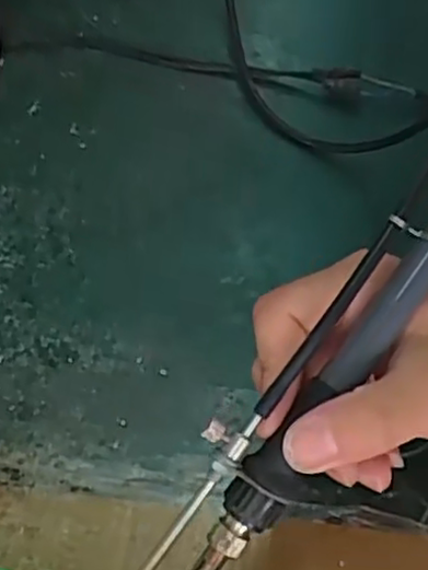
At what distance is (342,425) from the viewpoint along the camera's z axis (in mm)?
227

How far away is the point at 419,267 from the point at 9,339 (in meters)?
0.195

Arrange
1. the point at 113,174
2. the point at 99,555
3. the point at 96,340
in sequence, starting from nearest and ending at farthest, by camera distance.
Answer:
the point at 99,555 < the point at 96,340 < the point at 113,174

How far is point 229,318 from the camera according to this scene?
1.161ft

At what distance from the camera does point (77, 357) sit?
34.5 cm

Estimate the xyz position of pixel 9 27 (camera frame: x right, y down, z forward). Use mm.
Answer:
(-110, -138, 419)

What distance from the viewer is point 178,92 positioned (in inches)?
16.40

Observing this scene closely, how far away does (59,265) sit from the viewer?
36.7 cm

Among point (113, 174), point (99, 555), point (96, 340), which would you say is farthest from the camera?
point (113, 174)

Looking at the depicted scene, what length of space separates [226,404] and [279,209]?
0.108 m

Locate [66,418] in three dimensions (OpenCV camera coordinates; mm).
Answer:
(-65, 59, 332)

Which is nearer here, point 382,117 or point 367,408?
point 367,408

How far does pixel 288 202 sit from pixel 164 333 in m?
0.096

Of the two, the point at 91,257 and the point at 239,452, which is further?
the point at 91,257

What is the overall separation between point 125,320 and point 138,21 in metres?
0.177

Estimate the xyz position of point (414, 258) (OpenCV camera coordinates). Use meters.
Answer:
(0.065, -0.008, 0.243)

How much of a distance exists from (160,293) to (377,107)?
0.161m

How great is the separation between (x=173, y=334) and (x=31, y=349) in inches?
2.56

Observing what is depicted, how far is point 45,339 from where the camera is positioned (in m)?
0.349

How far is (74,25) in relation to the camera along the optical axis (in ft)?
1.402

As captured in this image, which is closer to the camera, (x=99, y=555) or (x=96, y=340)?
(x=99, y=555)

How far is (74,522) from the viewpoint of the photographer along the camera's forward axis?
11.97 inches

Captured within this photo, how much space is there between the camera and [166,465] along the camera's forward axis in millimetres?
321
